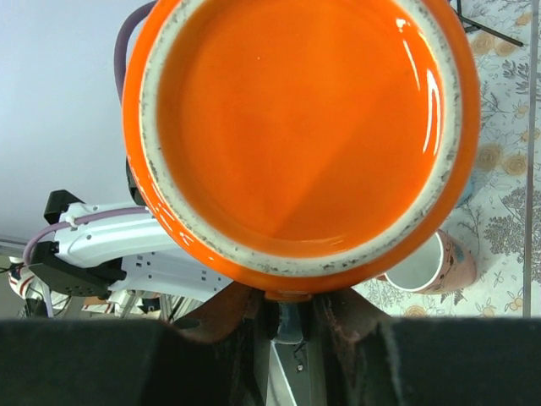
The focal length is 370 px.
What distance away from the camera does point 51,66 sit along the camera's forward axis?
0.64 m

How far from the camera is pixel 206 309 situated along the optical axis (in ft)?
0.27

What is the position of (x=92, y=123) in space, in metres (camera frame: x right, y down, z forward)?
(-0.338, -0.150, 0.714)

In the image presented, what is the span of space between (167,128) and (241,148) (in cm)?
1.7

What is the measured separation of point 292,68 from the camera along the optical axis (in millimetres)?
87

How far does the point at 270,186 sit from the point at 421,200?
36mm

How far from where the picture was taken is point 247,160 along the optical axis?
0.293 ft

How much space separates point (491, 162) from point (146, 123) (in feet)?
1.61

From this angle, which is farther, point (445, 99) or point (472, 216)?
point (472, 216)

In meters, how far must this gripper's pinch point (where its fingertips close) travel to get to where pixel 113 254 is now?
0.31

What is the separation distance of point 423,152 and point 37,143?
2.573 feet

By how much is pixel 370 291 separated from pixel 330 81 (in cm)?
52.4

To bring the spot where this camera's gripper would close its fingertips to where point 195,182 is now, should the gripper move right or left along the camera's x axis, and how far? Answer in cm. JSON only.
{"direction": "left", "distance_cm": 2.6}

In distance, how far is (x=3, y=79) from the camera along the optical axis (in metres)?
0.63

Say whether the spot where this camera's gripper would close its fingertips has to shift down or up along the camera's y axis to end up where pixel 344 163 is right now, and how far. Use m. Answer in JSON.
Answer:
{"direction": "up", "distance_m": 0.030}

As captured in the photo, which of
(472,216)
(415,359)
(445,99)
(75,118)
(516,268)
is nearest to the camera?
(415,359)

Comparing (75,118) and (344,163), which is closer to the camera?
(344,163)

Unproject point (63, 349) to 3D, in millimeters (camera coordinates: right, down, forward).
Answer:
(-18, 13, 33)

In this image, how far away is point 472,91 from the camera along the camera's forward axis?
79 mm

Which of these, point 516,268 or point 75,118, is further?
point 75,118

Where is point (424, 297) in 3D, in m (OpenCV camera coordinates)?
(0.210, 0.129, 0.484)

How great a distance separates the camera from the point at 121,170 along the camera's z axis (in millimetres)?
786

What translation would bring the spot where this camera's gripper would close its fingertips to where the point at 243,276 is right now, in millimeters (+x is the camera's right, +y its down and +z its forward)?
(-14, -2, -61)

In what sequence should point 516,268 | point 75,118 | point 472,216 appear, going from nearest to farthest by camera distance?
point 516,268 → point 472,216 → point 75,118

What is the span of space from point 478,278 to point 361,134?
43.1 cm

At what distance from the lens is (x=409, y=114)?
0.273 ft

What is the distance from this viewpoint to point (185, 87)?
0.09m
